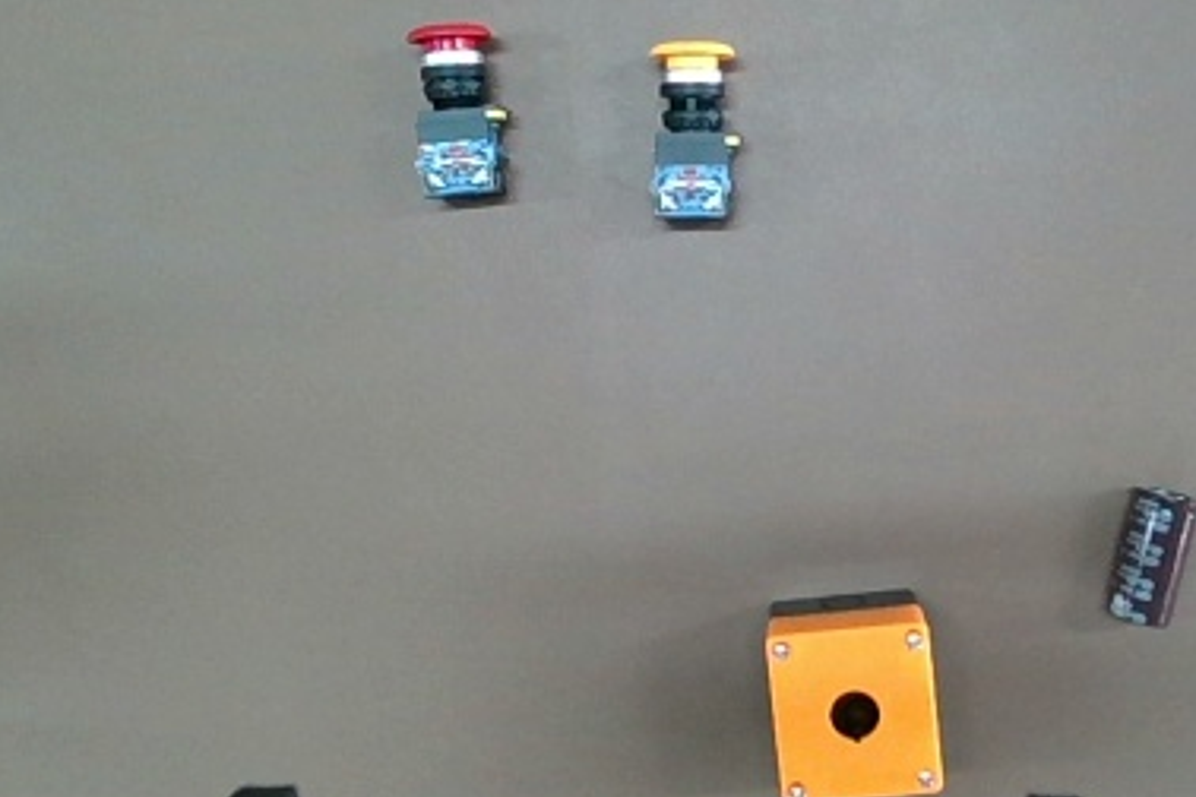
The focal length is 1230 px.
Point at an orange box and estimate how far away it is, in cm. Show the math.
Location: (849, 659)
Edge pixels: (774, 705), (934, 691)
Span in pixels = √((934 - 774)² + (705 - 691)²) = 161 px
True span ≈ 7.1 cm
Depth = focal length × true span / span in pixels = 1230 × 7.1 / 161 = 54.2 cm
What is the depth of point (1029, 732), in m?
0.60
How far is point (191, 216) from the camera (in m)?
0.59
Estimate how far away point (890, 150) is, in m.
0.58
